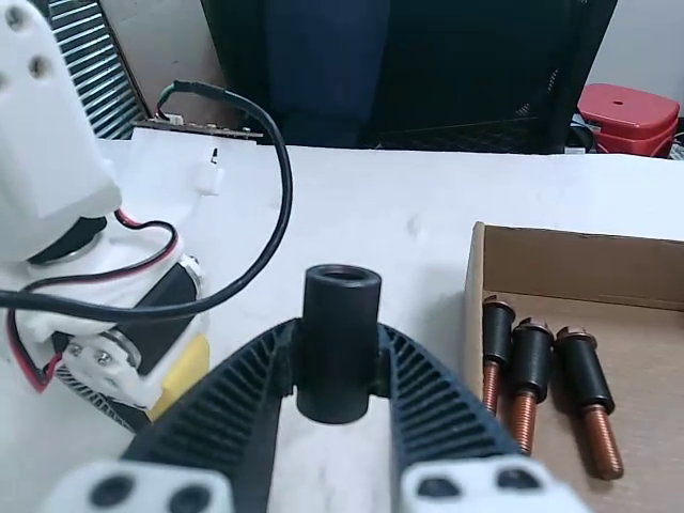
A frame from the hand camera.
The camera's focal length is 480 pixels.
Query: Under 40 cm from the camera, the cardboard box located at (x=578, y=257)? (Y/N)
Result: Y
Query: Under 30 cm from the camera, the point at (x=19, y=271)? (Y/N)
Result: Y
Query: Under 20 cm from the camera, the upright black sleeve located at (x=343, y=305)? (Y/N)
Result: Y
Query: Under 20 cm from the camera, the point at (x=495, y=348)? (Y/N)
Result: N
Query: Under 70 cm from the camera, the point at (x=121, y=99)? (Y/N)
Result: N
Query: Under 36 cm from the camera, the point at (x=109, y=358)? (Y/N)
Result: Y
